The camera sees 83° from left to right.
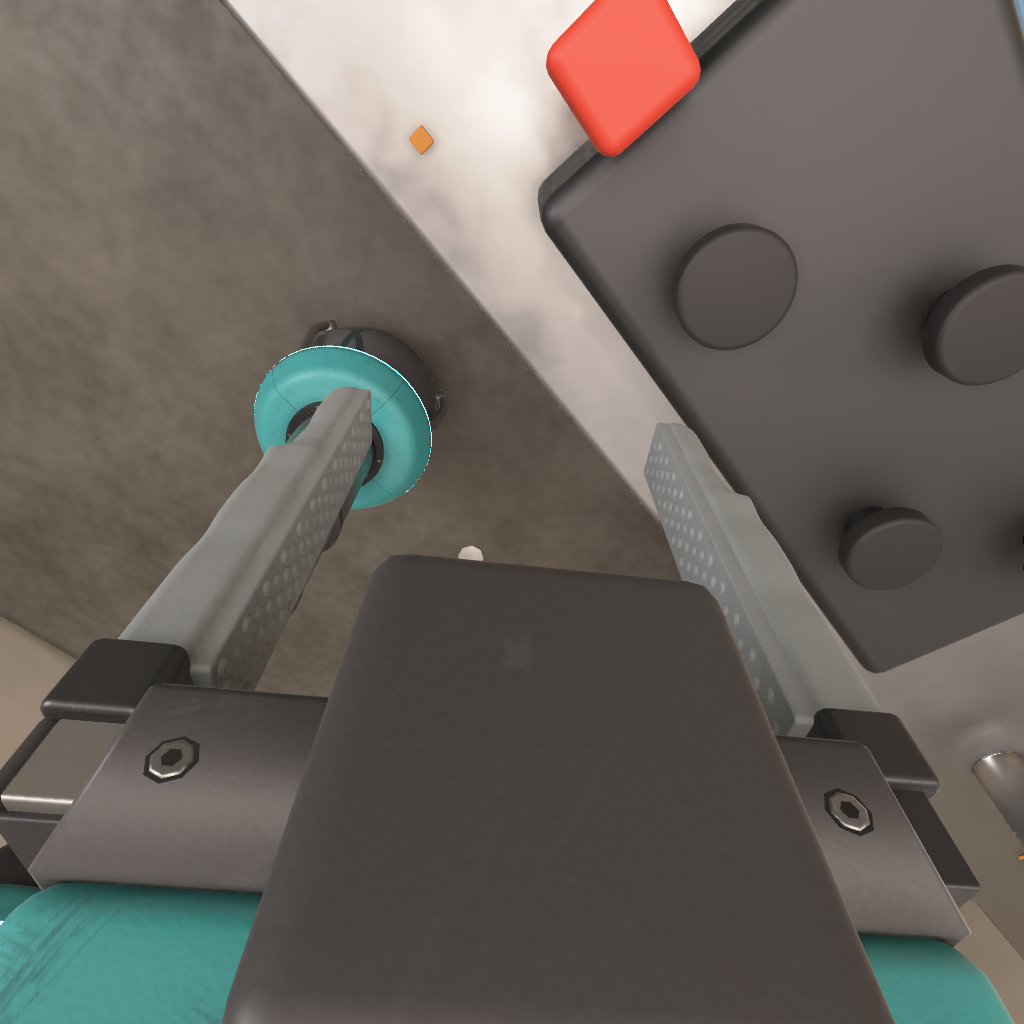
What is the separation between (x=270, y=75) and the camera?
1152 mm

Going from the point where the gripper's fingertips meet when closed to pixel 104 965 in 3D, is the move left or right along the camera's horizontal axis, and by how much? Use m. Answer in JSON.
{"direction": "left", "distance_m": 0.029}

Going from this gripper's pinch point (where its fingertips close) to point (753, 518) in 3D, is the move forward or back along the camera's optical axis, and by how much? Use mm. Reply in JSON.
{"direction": "back", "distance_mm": 42}

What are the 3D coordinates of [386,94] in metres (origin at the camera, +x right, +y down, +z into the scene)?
(-0.103, -0.342, 0.472)

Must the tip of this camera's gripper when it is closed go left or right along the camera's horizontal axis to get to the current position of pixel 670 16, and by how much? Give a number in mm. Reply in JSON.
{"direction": "right", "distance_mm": 75}

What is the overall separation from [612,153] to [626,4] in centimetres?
6.0

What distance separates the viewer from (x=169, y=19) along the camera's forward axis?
3.634 feet

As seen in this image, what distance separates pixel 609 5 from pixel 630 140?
0.184ft

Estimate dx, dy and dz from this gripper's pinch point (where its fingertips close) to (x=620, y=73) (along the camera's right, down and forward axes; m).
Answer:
(0.054, -0.194, 0.119)

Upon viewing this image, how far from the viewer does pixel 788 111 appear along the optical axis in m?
0.33

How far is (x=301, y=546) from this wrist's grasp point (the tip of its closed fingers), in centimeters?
7.6

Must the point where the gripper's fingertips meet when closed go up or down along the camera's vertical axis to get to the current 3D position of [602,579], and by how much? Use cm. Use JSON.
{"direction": "down", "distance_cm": 2.9}

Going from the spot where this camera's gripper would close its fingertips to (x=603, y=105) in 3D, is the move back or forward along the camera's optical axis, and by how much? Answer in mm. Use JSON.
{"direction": "forward", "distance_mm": 126}

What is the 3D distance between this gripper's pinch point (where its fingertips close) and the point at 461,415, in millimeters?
1403

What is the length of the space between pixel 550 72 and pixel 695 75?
7.2cm

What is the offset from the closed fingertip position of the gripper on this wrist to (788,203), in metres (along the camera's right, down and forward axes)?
(0.168, -0.164, 0.183)

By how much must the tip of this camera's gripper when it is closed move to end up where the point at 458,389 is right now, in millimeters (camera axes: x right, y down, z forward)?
(-140, -297, 1336)

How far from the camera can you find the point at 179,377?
4.932 feet

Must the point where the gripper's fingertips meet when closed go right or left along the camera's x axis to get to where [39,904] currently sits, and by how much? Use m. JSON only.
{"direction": "left", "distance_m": 0.037}

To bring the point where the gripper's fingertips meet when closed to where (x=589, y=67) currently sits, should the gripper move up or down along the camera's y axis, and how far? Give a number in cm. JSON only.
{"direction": "up", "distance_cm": 19.7}
